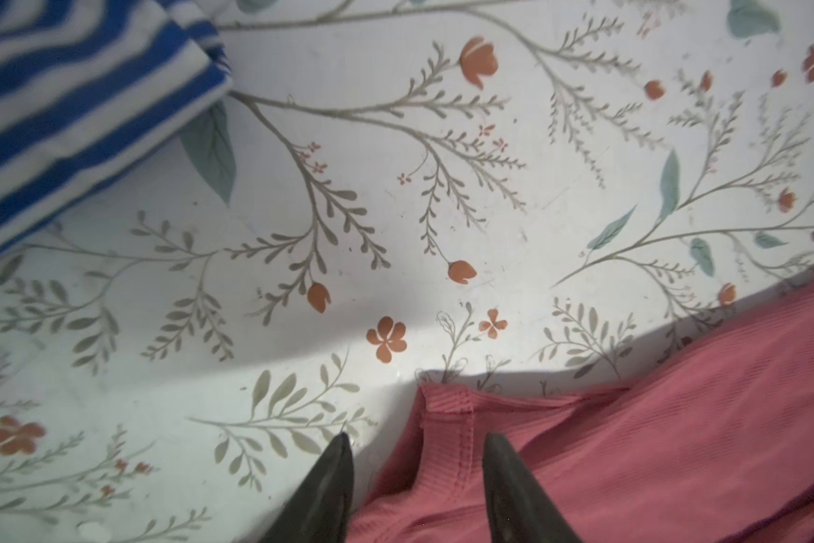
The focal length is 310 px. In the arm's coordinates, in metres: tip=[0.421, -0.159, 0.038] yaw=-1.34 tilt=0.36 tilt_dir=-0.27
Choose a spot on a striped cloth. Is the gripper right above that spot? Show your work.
Striped cloth: at (113, 66)
Where the gripper would land: (405, 391)
Gap right in the picture: about -0.074 m
Gap up in the picture: about 0.102 m
Picture right, in the arm's axes = (cos(yaw), sin(yaw)) = (cos(-1.34), sin(-1.34)) = (0.229, -0.973)
Picture up, in the arm's axes = (-sin(yaw), cos(yaw)) = (0.973, 0.229)
Move = gap right * picture right + gap up * picture up = -0.074 * (0.229, -0.973) + 0.102 * (0.973, 0.229) = (0.082, 0.095) m
Target = tip + move = (0.421, -0.159) + (0.082, 0.095) = (0.503, -0.064) m
Length of the move = sqrt(0.082^2 + 0.095^2) = 0.125 m
Lined up (within 0.02 m)? 0.125 >= 0.02, so no
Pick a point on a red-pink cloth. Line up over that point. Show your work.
Red-pink cloth: at (734, 456)
Where the gripper would land: (405, 391)
Gap right in the picture: about 0.181 m
Gap up in the picture: about -0.055 m
Picture right, in the arm's axes = (cos(yaw), sin(yaw)) = (cos(-1.34), sin(-1.34)) = (0.229, -0.973)
Picture up, in the arm's axes = (-sin(yaw), cos(yaw)) = (0.973, 0.229)
Move = gap right * picture right + gap up * picture up = 0.181 * (0.229, -0.973) + (-0.055) * (0.973, 0.229) = (-0.012, -0.189) m
Target = tip + move = (0.421, -0.159) + (-0.012, -0.189) = (0.409, -0.348) m
Length of the move = sqrt((-0.012)^2 + (-0.189)^2) = 0.189 m
Lined up before the move (within 0.02 m)? 0.189 >= 0.02, so no
